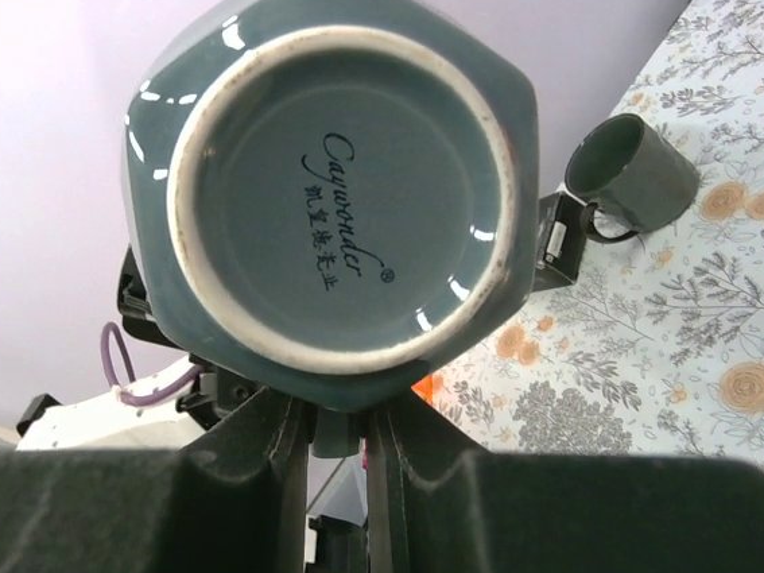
<question>Does the width of the mug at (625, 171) fall short of 2.9 inches?</question>
<answer>nope</answer>
<question>Tell me the move, in the camera's own directions (left/right, up/down, forward/back), that brings the mug at (625, 171) to where the handle at (586, 216) is. Report lengths in inches.</question>
<answer>left by 0.9 inches, down by 1.4 inches, forward by 1.2 inches</answer>
